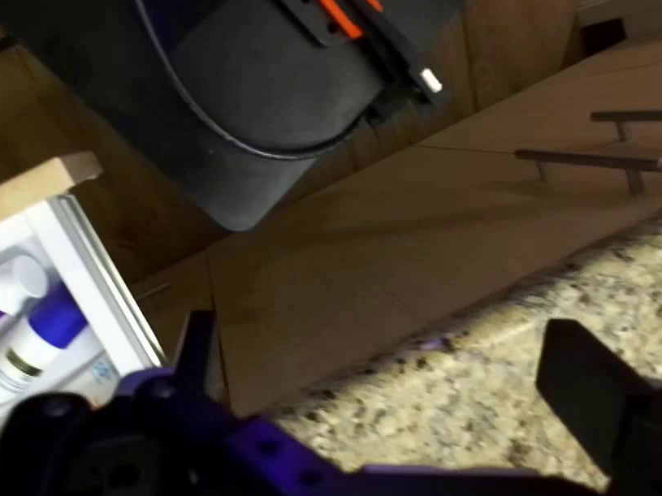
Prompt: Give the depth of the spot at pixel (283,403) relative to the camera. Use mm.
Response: ~355 mm.

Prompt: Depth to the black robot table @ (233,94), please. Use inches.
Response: ~16 in.

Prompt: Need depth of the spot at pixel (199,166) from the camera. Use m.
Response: ~0.42 m.

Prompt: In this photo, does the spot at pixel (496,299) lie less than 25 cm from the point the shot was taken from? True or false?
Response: False.

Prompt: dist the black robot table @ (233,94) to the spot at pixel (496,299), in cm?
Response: ~22 cm.

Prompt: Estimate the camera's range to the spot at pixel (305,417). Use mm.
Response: ~342 mm.

